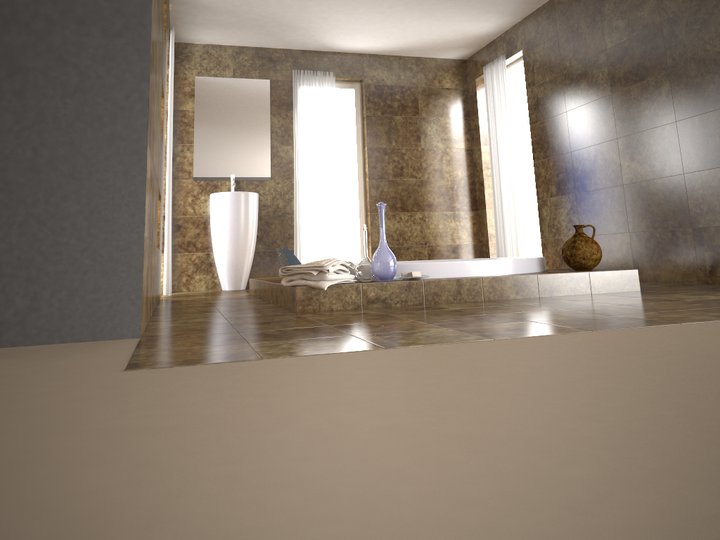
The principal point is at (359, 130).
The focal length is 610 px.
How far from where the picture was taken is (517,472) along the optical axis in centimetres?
69

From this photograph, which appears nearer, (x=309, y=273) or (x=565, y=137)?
(x=309, y=273)

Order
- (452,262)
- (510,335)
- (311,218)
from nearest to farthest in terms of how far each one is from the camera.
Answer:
1. (510,335)
2. (452,262)
3. (311,218)

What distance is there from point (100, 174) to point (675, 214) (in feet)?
11.9

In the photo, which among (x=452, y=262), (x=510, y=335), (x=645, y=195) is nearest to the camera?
(x=510, y=335)

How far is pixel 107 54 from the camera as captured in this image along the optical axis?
2.32 m

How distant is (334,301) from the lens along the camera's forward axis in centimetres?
298

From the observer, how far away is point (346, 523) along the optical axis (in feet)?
1.89

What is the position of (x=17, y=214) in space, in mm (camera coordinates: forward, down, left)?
(2122, 295, 1195)

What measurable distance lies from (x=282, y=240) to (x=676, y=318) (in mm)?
4480

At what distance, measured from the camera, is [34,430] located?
959 millimetres

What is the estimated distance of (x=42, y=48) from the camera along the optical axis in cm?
226

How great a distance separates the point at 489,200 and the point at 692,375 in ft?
18.3

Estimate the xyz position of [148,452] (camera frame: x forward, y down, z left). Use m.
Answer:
(0.82, 0.44, 0.29)

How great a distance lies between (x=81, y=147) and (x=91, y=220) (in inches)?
10.6

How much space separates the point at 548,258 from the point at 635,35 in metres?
2.14

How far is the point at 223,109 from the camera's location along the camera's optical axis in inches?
246

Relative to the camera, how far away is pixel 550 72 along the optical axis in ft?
18.1

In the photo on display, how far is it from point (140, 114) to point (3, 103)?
0.47 m

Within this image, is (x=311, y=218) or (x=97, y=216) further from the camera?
(x=311, y=218)

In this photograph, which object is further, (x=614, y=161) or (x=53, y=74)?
(x=614, y=161)

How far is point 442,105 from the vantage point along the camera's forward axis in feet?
22.9

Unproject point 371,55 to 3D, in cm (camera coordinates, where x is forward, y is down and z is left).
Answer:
(686, -84, -13)
